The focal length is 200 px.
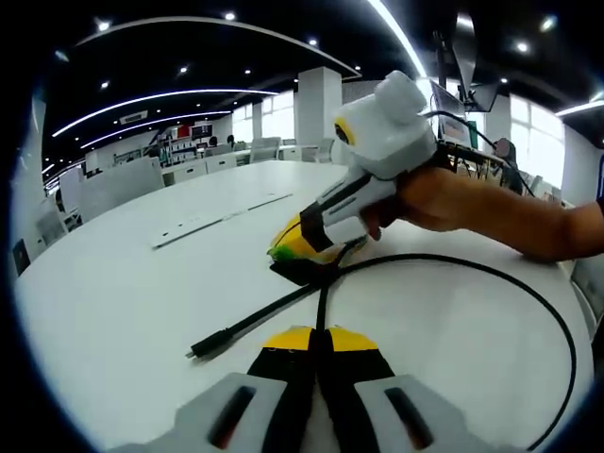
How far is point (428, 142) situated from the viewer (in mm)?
122

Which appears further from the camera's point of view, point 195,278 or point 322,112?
point 322,112

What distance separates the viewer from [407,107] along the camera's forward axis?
111 mm

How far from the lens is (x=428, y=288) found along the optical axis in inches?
6.24

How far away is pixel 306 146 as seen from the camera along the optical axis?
3285 mm

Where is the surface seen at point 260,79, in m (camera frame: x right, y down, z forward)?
(-1.413, -4.011, 3.954)

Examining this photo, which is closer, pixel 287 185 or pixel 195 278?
pixel 195 278

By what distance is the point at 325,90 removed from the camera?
3.482 metres

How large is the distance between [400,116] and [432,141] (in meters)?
0.035

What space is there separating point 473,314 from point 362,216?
0.134 m

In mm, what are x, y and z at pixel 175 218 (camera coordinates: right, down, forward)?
(-281, -28, 329)

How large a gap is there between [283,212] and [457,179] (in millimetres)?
263

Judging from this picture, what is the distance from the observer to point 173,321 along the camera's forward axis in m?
0.124

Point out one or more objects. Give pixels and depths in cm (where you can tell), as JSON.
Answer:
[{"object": "black charging cable", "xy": [254, 321]}, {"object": "strip", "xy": [223, 219], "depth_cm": 31.3}, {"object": "white table", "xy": [113, 302]}]

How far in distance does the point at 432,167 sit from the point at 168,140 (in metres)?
6.569

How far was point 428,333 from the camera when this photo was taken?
0.380 ft

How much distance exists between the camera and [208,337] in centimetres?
10.9
